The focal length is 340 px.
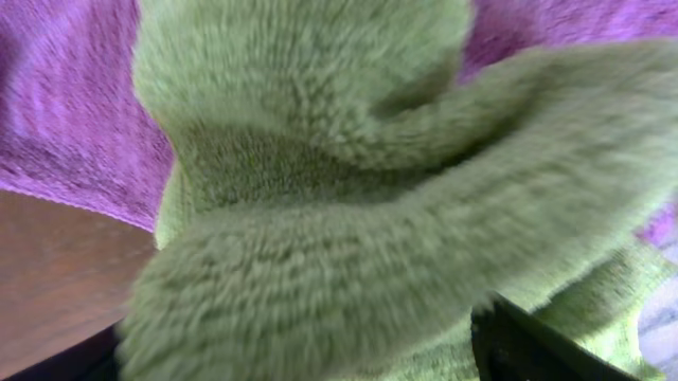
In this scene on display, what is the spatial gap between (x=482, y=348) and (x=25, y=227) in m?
0.166

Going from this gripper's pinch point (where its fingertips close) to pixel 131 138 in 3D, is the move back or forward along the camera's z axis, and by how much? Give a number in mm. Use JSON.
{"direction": "forward", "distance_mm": 27}

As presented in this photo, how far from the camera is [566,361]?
0.060 meters

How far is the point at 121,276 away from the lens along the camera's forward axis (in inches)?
5.37

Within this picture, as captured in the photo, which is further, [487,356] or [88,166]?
[88,166]

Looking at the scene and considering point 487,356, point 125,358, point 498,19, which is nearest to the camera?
point 125,358

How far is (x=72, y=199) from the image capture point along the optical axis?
4.96 inches

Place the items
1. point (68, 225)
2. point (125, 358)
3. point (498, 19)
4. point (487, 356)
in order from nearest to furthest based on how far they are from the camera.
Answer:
point (125, 358) → point (487, 356) → point (498, 19) → point (68, 225)

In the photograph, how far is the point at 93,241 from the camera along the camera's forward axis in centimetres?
13.5

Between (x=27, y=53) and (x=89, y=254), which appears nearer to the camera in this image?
(x=27, y=53)

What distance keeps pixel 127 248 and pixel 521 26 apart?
16.5 centimetres

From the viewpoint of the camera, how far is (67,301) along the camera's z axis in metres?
0.133

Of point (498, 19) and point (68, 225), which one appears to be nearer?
point (498, 19)

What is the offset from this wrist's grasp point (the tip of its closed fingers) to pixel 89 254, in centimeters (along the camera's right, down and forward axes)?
(-9.7, -0.9, 4.0)

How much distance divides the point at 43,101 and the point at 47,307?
78 mm

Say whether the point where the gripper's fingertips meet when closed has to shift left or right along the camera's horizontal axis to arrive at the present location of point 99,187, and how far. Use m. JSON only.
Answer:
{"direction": "left", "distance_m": 0.088}

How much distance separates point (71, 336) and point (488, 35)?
189 millimetres

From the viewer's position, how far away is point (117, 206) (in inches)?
5.16

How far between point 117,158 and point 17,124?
0.033 meters

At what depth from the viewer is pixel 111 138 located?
0.121 m

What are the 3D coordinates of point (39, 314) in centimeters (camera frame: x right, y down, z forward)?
(-11.4, 4.9, 13.1)

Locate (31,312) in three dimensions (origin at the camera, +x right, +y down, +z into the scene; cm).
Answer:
(-11.7, 4.8, 13.1)

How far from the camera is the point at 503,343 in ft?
0.259

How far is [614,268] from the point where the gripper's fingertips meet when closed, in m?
0.101

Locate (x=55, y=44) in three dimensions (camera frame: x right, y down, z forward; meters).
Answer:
(-0.091, -0.047, 0.111)

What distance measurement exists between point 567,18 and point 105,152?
0.164 meters

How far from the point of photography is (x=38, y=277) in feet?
0.431
